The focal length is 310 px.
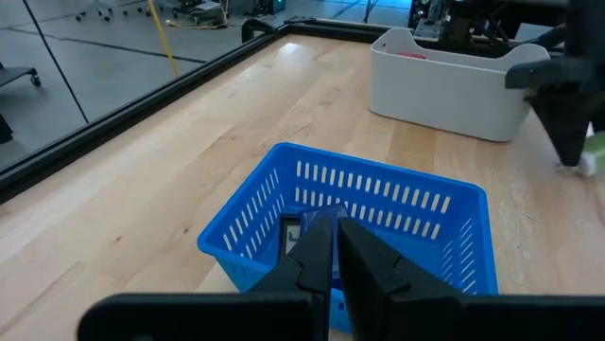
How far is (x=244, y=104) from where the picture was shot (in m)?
0.439

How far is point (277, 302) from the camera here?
0.035 m

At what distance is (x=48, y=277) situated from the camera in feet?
0.727

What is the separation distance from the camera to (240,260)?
0.559 ft

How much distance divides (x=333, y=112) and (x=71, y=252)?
1.065 ft

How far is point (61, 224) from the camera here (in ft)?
0.853

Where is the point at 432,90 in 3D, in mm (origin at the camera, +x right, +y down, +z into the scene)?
(149, -97, 356)

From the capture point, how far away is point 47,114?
207.4 centimetres

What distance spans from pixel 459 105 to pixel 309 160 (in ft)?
0.707

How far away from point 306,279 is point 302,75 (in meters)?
0.504

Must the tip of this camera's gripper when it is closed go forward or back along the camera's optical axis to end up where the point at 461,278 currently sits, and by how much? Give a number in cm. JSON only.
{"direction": "forward", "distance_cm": 7.2}

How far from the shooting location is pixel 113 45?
3180 mm

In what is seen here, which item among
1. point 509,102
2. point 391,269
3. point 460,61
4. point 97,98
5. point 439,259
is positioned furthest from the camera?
point 97,98

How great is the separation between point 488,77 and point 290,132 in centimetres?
22.6

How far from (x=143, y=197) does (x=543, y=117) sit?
1.308 ft

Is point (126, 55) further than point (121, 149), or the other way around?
point (126, 55)

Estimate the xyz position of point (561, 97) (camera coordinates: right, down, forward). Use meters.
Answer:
(0.235, -0.070, 0.277)

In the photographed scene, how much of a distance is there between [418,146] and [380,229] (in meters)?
0.149

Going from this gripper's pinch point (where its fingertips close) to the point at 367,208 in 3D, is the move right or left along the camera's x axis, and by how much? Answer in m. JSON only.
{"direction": "right", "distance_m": 0.041}

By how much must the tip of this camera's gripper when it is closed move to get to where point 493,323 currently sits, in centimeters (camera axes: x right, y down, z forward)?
(1.2, -0.2, -7.4)

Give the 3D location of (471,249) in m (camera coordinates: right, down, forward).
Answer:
(0.101, 0.046, 0.184)

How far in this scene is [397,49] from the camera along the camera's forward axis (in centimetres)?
46.4

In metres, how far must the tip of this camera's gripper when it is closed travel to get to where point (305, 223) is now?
0.119

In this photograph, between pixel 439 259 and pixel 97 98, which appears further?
pixel 97 98

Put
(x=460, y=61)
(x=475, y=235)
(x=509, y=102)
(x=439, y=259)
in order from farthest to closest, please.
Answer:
(x=460, y=61), (x=509, y=102), (x=439, y=259), (x=475, y=235)

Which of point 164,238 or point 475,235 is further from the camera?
point 164,238

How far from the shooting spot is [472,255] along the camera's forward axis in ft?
0.591
